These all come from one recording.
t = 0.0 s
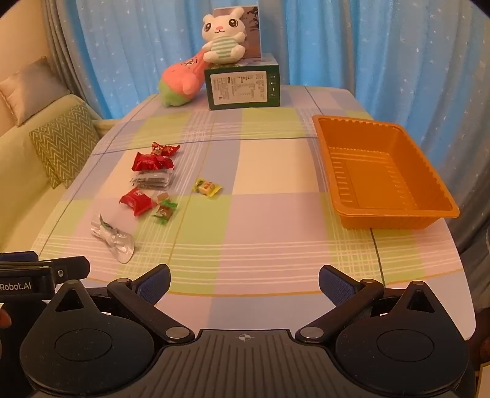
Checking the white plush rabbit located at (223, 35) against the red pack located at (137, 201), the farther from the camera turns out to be the white plush rabbit.
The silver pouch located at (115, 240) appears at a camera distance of 31.6 centimeters.
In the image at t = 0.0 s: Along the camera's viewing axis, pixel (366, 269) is 27.3 centimeters out.
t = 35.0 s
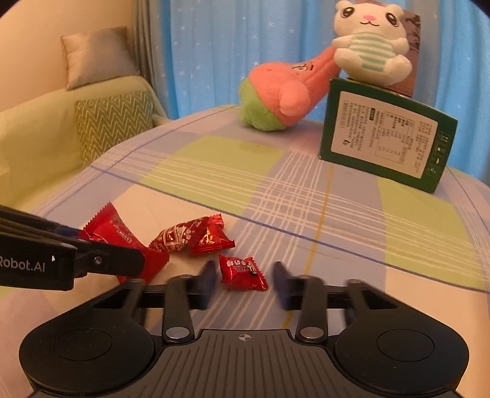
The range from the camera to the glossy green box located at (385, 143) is 27.6 centimeters.
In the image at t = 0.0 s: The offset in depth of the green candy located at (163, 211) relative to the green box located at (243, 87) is -21.9 centimeters.
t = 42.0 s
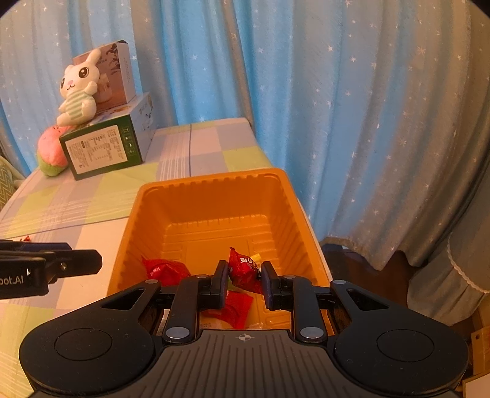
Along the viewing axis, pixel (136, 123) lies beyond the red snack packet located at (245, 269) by 33.5 centimeters.
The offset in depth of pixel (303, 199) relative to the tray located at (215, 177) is 61.4 centimeters.
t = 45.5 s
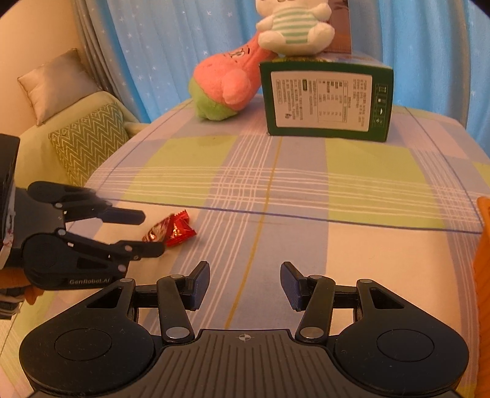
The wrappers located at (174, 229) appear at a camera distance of 23.6 centimeters.
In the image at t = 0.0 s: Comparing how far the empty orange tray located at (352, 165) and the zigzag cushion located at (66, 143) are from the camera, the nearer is the empty orange tray.
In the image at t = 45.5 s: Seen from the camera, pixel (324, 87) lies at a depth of 29.1 centimeters.
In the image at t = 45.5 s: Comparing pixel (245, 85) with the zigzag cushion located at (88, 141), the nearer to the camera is pixel (245, 85).
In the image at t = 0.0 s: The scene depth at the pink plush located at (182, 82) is 60.8 centimeters.
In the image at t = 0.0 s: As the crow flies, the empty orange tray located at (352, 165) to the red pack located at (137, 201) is 40.9 centimeters.
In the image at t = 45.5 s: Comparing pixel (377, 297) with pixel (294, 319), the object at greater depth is pixel (294, 319).
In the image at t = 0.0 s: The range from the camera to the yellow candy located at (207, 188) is 38.6 centimeters.
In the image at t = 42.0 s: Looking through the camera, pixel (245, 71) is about 58.1 centimeters away.
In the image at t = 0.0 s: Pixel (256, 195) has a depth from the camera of 38.3 centimeters.
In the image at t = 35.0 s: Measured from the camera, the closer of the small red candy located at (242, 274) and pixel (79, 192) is the small red candy located at (242, 274).
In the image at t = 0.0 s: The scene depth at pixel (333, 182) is 29.4 centimeters.
